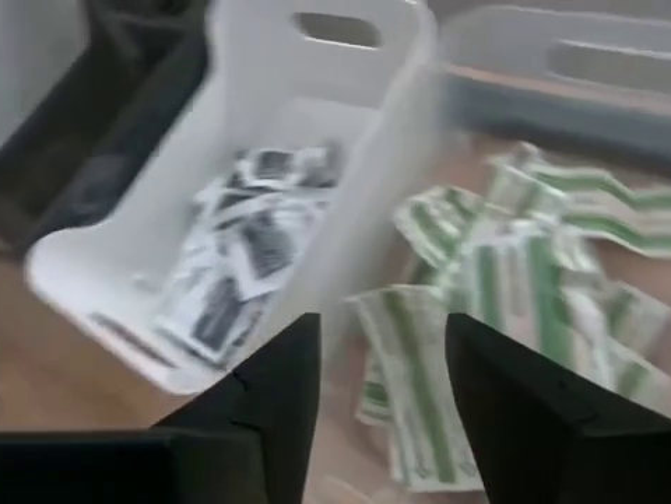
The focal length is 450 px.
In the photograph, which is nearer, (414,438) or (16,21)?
(414,438)

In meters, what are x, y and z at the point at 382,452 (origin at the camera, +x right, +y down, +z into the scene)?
(0.021, 0.090, 0.203)

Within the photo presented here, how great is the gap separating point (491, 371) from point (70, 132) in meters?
0.373

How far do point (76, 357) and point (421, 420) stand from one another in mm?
228

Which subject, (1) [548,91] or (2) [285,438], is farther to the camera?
(1) [548,91]

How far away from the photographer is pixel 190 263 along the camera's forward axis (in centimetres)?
24.9

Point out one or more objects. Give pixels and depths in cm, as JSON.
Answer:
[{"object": "squarish packets", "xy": [234, 266], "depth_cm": 23.3}]

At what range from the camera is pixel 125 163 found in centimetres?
24.8

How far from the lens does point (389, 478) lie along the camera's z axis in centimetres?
20.0

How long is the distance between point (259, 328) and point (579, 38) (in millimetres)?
166

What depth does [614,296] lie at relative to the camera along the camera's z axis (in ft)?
0.598

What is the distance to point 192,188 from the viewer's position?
0.282 m

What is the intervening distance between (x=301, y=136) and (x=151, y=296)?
13.7 centimetres

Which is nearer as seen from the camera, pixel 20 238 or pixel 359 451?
pixel 359 451

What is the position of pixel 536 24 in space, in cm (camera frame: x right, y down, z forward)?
(8.1, -9.1, 17.8)

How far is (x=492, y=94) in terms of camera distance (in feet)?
0.707

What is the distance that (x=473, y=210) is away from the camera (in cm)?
20.7

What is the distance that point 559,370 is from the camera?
0.073m
